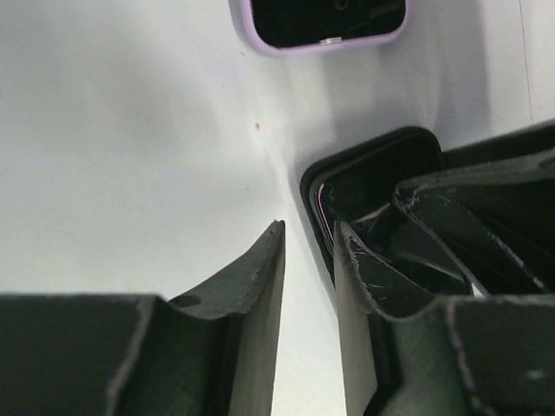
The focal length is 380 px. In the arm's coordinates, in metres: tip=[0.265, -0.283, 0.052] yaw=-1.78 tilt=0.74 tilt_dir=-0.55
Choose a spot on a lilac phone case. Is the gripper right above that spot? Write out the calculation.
Lilac phone case: pixel (262, 47)
Going straight down, the gripper lands at: (286, 201)
Error right in the image ≈ -0.012 m
Error up in the image ≈ 0.070 m
Image right, in the arm's axes = (cos(yaw), sin(yaw)) = (cos(-1.78), sin(-1.78)) = (-0.208, -0.978)
Image up, in the arm's axes = (-sin(yaw), cos(yaw)) = (0.978, -0.208)
Move = error right × image right + error up × image up = -0.012 × (-0.208, -0.978) + 0.070 × (0.978, -0.208) = (0.071, -0.003) m
New position = tip + move = (0.265, -0.283) + (0.071, -0.003) = (0.336, -0.286) m
Length of the move = √(0.071² + (-0.003)²) = 0.071 m
Lined up (within 0.02 m)? 0.071 ≥ 0.02, so no
